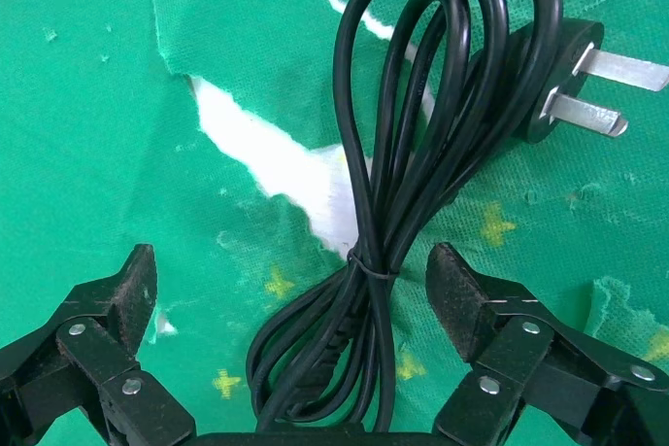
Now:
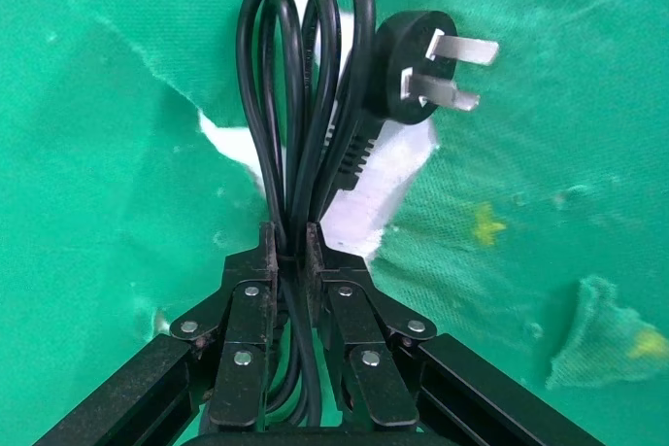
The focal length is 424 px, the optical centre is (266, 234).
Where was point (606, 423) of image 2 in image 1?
hidden
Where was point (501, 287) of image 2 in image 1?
hidden
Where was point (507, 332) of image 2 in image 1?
hidden
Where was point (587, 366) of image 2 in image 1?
hidden
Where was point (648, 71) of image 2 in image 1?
out of view
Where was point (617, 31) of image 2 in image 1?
out of view
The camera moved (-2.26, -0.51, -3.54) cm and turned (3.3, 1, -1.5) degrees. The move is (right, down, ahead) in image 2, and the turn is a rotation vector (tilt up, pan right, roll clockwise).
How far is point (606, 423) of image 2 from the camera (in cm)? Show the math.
Match in image 1: hidden, so can't triangulate
Depth by eye ≈ 20.1 cm
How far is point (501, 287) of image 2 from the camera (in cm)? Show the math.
Match in image 1: hidden, so can't triangulate
Depth by eye ≈ 20.3 cm
